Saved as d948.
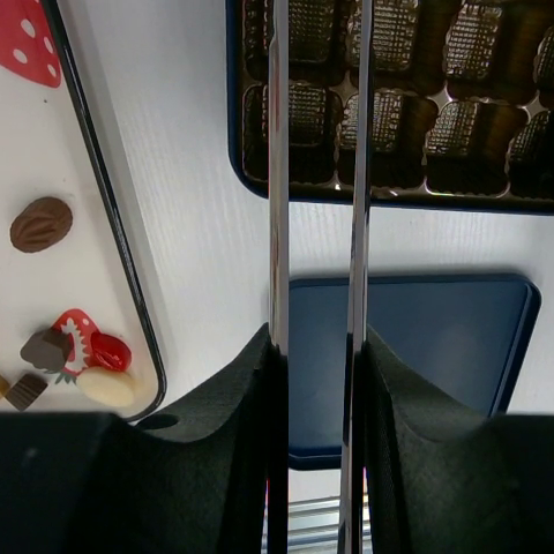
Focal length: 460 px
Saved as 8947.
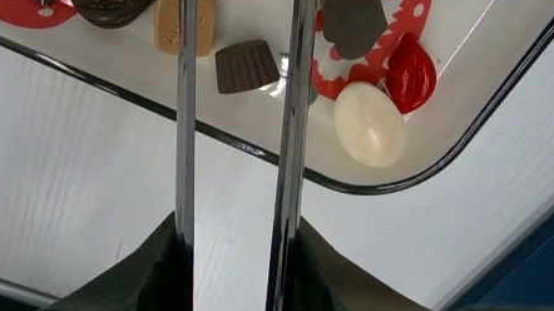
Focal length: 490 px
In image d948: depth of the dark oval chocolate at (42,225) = 24.6 cm
